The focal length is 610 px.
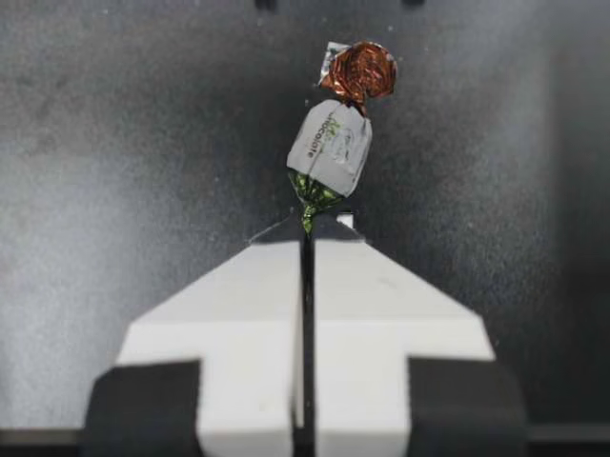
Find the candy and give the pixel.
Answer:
[331,147]

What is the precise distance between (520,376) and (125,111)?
0.28 meters

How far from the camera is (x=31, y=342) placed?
1.093 ft

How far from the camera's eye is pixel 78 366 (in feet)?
1.08

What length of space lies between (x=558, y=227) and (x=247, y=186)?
0.18m

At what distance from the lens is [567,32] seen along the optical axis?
391 mm

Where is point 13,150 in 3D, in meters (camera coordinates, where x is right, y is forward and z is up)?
(-0.174, 0.367, 0.052)

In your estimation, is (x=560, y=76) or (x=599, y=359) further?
(x=560, y=76)

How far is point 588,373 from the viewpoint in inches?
12.89

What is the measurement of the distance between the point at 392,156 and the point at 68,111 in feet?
0.66

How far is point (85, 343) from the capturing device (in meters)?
0.33

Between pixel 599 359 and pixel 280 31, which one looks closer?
pixel 599 359

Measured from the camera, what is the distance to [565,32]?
1.284 feet

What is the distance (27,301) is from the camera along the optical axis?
340 mm

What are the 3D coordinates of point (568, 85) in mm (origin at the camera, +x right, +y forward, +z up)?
(167, 379, 95)

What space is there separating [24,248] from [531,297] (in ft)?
0.95

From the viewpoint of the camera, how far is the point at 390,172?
0.36 meters
